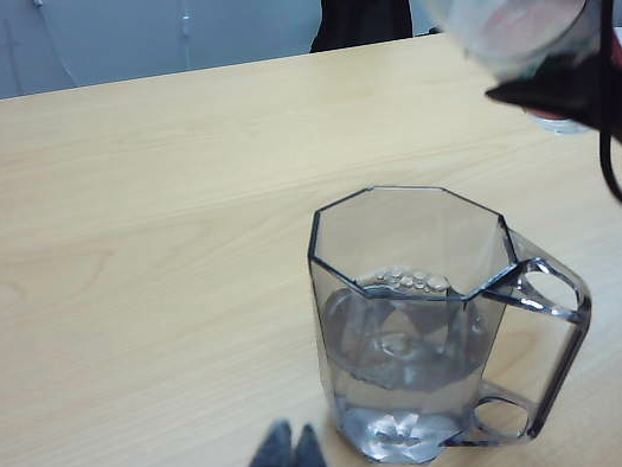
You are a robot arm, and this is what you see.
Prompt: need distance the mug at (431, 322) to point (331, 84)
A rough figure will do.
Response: approx. 0.53 m

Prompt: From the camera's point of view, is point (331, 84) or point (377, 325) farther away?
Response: point (331, 84)

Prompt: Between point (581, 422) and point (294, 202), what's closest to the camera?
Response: point (581, 422)

